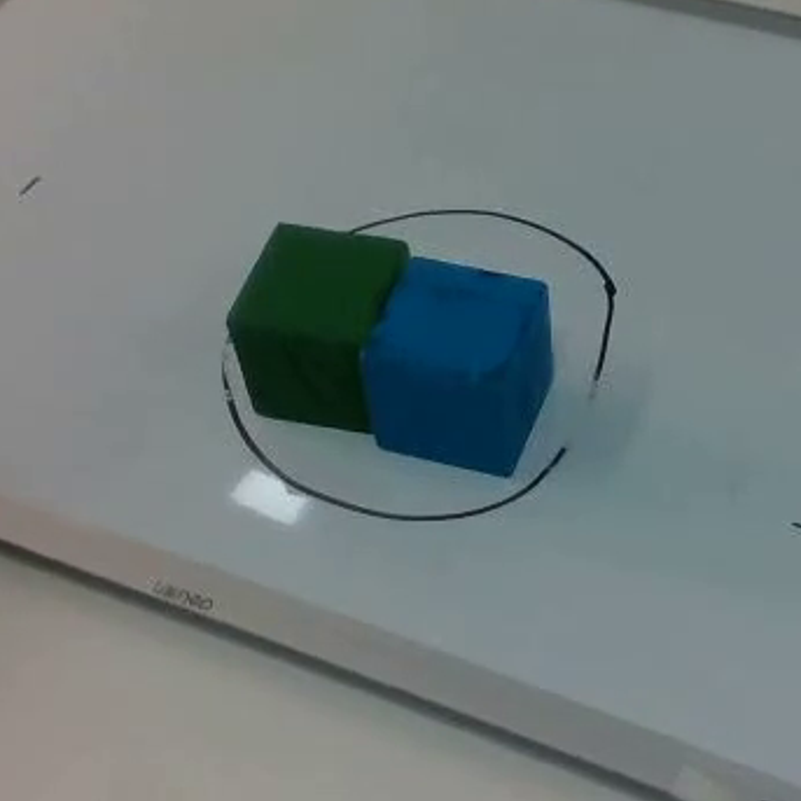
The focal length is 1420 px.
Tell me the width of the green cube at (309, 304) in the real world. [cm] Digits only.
4.8
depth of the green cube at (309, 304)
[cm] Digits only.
47.8
